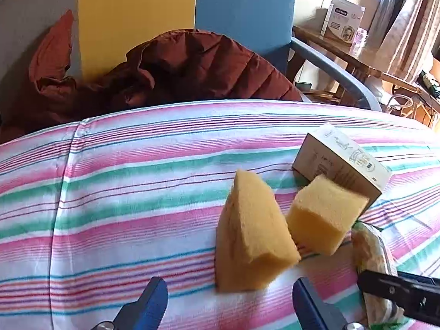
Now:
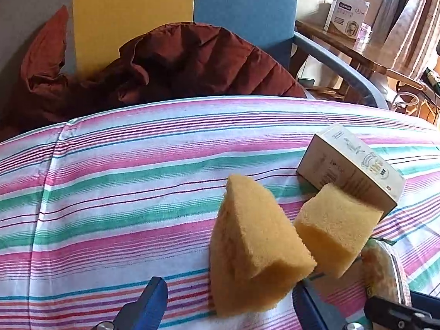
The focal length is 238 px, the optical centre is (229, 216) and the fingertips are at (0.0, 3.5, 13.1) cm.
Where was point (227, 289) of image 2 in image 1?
[230, 268]
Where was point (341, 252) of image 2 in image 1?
[332, 231]
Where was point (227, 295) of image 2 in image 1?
[230, 273]
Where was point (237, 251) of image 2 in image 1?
[237, 239]
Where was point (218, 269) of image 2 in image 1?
[222, 249]
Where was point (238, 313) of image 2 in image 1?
[240, 288]
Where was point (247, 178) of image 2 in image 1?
[249, 172]
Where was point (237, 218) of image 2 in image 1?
[239, 210]
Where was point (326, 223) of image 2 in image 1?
[318, 206]
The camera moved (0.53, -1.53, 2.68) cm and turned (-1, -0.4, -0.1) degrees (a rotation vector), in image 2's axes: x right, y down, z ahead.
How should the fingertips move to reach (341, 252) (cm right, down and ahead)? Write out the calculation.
In image 1: (332, 231)
Lens distortion: too large to triangulate
Estimated depth ≈ 14.8 cm
Right of the camera ≈ 7.6 cm
Down from the camera ≈ 2.5 cm
From the fingertips = (right, down, depth) - fingertips = (7.6, 2.5, 14.8) - (0.0, 3.5, 13.1) = (7.6, -1.0, 1.7) cm
If I closed now, would that point be between the fingertips? no
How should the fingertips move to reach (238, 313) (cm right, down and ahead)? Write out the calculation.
In image 1: (240, 288)
Lens distortion: too large to triangulate
Estimated depth ≈ 13.9 cm
Right of the camera ≈ 0.6 cm
Down from the camera ≈ 6.0 cm
From the fingertips = (right, down, depth) - fingertips = (0.6, 6.0, 13.9) - (0.0, 3.5, 13.1) = (0.6, 2.5, 0.8) cm
If I closed now, would that point be between the fingertips? no
